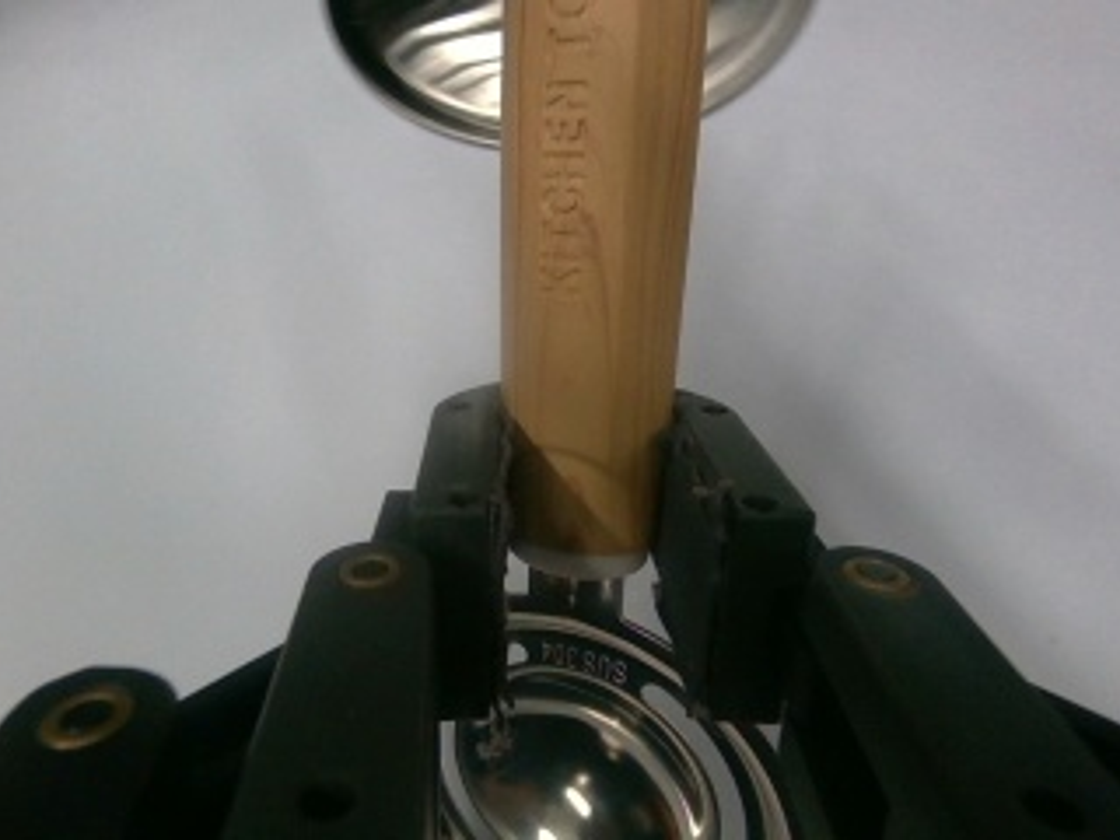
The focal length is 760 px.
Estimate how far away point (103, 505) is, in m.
0.188
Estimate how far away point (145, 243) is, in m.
0.212
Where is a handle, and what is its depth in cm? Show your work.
Pixel: (600, 229)
Endpoints: (501, 278), (683, 283)
Apparent span = sqrt((683 - 501)**2 + (283 - 278)**2) = 182 px
Actual span ~ 2.2 cm
Distance from the camera = focal length * actual span / apparent span = 760 * 2.2 / 182 = 9.2 cm
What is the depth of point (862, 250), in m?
0.187
